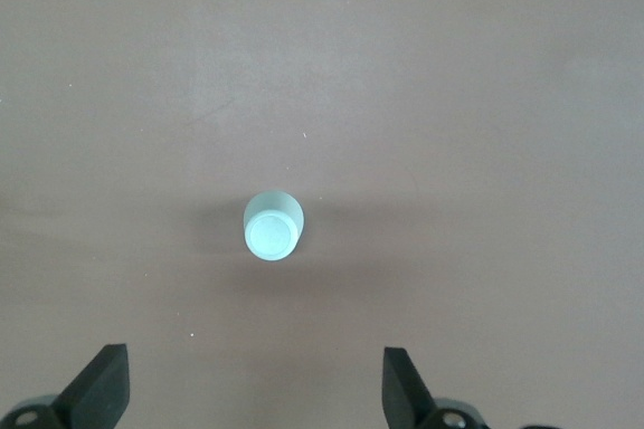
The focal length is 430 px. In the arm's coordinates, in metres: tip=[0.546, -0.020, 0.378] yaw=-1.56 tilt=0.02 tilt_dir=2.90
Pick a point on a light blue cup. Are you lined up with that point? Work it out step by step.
Light blue cup: pixel (272, 215)
Going straight down, the gripper lands at: (277, 220)
Gap right in the image ≈ -0.006 m
Gap up in the image ≈ 0.006 m
Image right, in the arm's axes = (cos(yaw), sin(yaw)) = (cos(-1.56), sin(-1.56)) = (0.011, -1.000)
Image up, in the arm's axes = (-sin(yaw), cos(yaw)) = (1.000, 0.011)
Move = gap right × image right + gap up × image up = -0.006 × (0.011, -1.000) + 0.006 × (1.000, 0.011) = (0.006, 0.006) m
New position = tip + move = (0.546, -0.020) + (0.006, 0.006) = (0.552, -0.014) m
Distance to move = √(0.006² + 0.006²) = 0.008 m
Lined up (within 0.02 m)? 0.008 < 0.02, so yes
